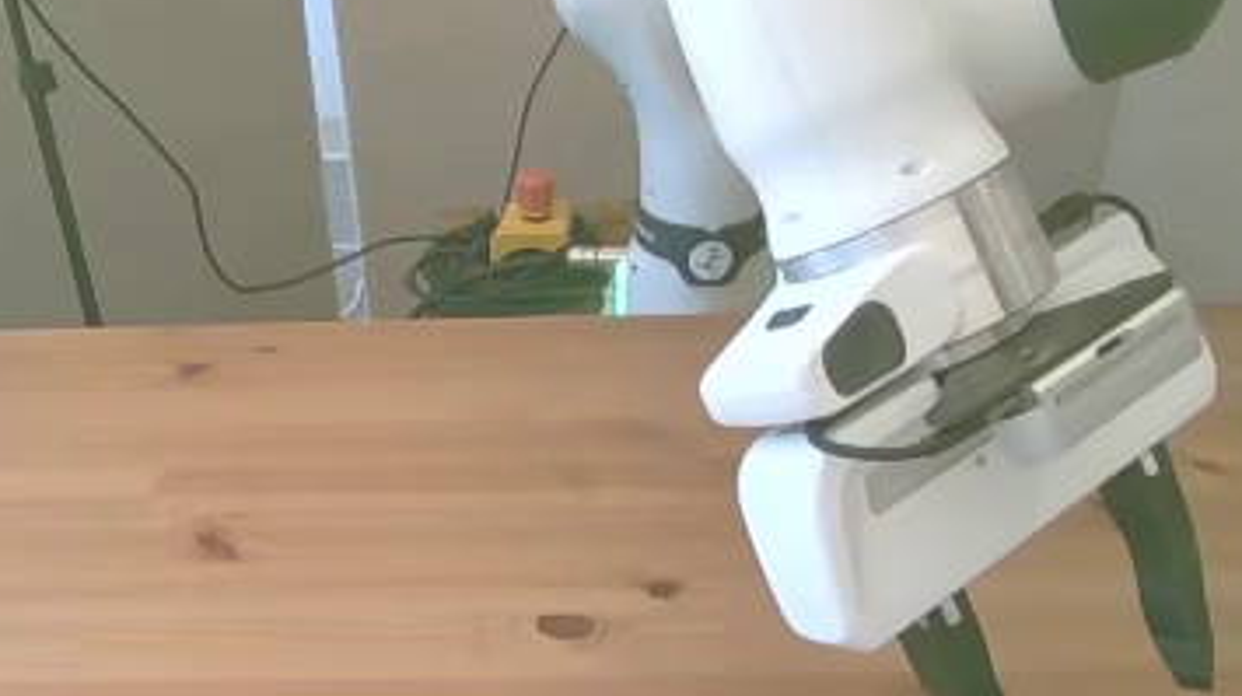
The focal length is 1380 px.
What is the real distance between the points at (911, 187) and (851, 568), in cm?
12.5
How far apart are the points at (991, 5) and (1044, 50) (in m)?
0.03
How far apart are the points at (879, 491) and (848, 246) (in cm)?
8.2
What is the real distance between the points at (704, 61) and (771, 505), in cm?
15.1
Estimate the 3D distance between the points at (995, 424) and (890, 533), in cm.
6.1
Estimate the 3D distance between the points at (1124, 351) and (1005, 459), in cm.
7.0
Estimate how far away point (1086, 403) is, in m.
0.49
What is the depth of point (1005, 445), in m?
0.48
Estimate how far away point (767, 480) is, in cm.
46.1
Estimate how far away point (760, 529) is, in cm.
47.1
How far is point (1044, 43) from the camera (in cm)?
48.8
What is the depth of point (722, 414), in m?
0.48
